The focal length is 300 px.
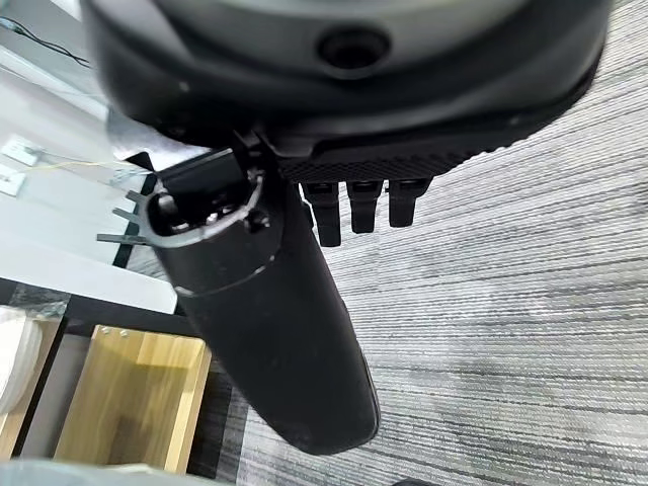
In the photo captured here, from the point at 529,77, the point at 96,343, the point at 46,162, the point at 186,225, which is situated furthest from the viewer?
the point at 46,162

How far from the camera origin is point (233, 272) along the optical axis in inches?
2.63

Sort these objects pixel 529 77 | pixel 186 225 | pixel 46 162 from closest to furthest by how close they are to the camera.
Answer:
pixel 529 77
pixel 186 225
pixel 46 162

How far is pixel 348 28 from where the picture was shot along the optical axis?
42 mm

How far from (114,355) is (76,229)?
698mm

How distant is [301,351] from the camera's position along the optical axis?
8.3 cm

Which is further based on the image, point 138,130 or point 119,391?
point 119,391

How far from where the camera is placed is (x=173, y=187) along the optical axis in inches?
2.56

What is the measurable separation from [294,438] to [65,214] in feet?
4.12

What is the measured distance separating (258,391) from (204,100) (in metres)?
0.07

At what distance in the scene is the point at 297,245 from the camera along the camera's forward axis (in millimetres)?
76

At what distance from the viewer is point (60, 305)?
12.98 inches

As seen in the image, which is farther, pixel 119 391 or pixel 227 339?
pixel 119 391

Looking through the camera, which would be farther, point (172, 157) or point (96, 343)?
point (96, 343)

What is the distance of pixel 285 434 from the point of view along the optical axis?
10.4 centimetres

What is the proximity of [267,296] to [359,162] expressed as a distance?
37 millimetres

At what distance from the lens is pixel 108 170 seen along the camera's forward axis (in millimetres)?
1135

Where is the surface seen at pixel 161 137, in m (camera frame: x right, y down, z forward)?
(-0.032, -0.022, 0.060)

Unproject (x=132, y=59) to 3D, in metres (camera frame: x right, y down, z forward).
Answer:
(-0.028, -0.028, 0.045)

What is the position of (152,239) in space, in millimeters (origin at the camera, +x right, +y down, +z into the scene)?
(-36, -2, 64)

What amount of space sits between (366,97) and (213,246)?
40mm

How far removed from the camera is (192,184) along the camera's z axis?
0.213 ft

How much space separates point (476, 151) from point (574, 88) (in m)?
0.02
